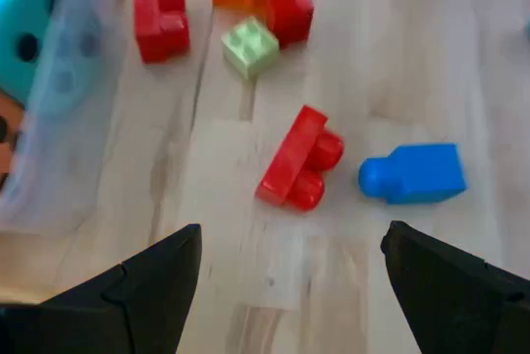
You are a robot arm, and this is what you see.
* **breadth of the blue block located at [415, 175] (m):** 0.037
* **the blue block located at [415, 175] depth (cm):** 19.5
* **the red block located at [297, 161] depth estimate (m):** 0.197
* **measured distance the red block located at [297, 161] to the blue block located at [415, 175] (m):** 0.073
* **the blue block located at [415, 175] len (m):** 0.064
